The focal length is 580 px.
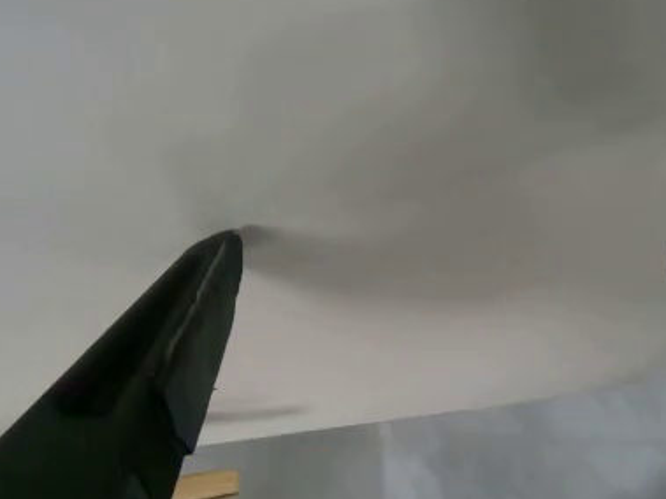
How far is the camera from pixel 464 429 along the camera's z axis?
0.830 m

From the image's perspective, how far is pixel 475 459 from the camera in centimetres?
80.9

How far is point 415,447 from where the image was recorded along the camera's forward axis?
0.900 m

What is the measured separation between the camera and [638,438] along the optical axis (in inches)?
24.68
